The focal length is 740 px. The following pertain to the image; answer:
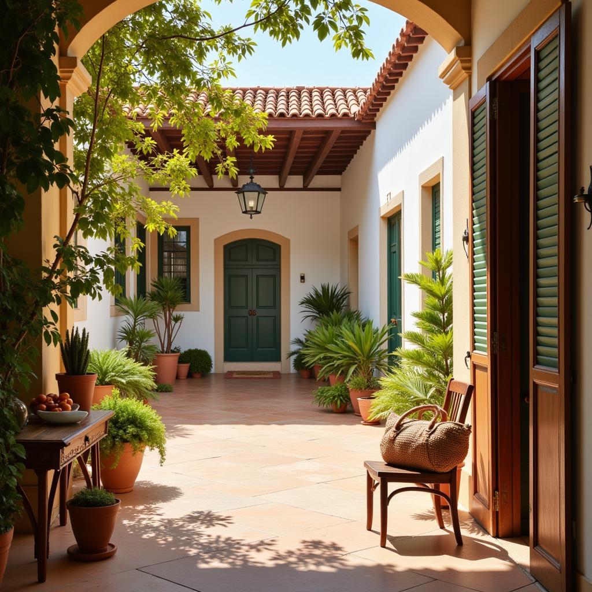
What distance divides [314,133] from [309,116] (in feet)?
2.04

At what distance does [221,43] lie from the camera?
19.4 ft

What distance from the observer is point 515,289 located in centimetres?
409

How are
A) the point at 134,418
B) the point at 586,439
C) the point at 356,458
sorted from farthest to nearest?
1. the point at 356,458
2. the point at 134,418
3. the point at 586,439

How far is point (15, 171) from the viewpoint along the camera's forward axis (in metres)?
3.22

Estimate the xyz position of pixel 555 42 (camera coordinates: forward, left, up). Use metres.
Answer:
(3.13, -1.10, 1.07)

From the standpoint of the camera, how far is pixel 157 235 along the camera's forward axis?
13.8 metres

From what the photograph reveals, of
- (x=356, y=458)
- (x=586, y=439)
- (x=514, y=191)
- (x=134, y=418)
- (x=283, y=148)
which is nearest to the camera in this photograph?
(x=586, y=439)

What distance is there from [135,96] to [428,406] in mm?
3217

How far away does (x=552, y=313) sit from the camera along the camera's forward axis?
10.4 ft

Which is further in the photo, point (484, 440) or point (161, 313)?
point (161, 313)

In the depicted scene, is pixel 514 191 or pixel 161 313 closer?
pixel 514 191

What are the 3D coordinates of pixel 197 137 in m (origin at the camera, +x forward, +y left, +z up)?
(6.24, 0.83, 1.34)

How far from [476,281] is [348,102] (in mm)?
7068

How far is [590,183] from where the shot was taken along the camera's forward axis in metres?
2.79

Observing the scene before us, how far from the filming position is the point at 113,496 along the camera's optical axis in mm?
3834

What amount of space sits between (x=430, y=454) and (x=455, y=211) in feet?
5.89

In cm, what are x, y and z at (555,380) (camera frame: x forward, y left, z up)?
(311, -109, -36)

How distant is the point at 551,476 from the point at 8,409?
237 cm

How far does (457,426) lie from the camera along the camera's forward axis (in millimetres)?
3875

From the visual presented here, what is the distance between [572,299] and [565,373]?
0.30 metres

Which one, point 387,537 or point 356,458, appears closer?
point 387,537

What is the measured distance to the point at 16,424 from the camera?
10.6 ft
